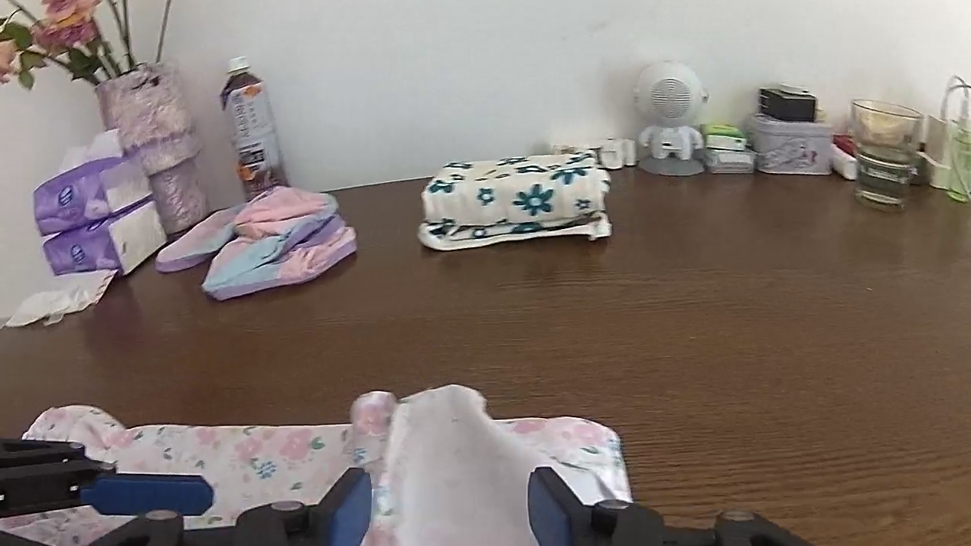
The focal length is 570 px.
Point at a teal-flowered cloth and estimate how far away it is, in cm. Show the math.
Pixel: (533, 191)
Edges: (423, 203), (609, 186)
Size in pixels = √((609 − 423)² + (203 − 186)²) = 187 px
Physical size ≈ 16.4 cm
Depth = focal length × physical size / size in pixels = 570 × 16.4 / 187 = 50.0 cm
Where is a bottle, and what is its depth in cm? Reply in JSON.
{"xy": [244, 97], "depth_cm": 65.1}
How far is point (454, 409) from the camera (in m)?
0.25
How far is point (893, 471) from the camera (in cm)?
21.5
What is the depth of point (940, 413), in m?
0.23
